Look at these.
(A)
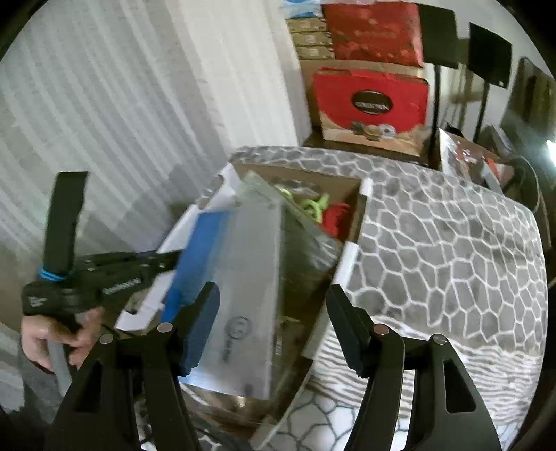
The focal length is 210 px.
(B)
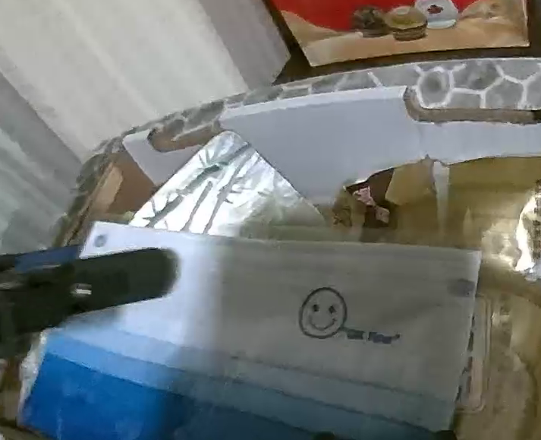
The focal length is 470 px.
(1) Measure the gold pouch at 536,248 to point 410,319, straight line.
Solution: I get 4.0 centimeters.
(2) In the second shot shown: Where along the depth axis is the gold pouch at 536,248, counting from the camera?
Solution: Roughly 11.1 centimeters from the viewpoint.
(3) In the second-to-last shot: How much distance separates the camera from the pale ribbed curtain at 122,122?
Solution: Roughly 30.6 centimeters.
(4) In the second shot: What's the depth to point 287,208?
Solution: Estimated at 20.3 centimeters.
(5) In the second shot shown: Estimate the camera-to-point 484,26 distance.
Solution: Estimated at 53.2 centimeters.
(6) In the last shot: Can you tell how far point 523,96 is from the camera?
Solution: The depth is 22.4 centimeters.
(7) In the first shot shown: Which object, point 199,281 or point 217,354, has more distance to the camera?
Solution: Point 199,281 is the farther one.
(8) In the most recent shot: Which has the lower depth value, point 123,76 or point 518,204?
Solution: Point 518,204 is nearer.
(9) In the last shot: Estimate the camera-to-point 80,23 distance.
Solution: Maybe 45.5 centimeters.
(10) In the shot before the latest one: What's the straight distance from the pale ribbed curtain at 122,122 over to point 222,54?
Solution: About 23.8 centimeters apart.
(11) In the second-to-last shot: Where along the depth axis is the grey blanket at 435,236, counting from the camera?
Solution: Somewhere near 19.9 centimeters.
